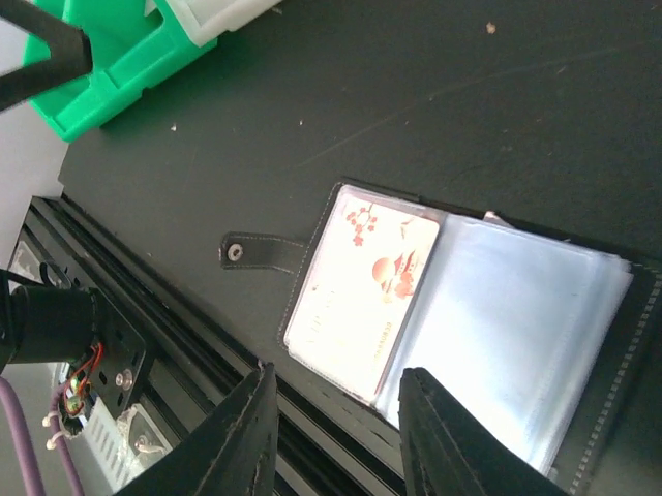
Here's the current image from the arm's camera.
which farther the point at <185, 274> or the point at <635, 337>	The point at <185, 274>.
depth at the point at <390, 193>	21.0 cm.
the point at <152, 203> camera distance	36.2 cm.
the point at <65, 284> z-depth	41.8 cm.
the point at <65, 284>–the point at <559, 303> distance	44.9 cm.
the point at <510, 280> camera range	15.9 cm.
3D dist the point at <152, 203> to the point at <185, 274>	9.3 cm.
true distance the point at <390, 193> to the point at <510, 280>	7.7 cm.
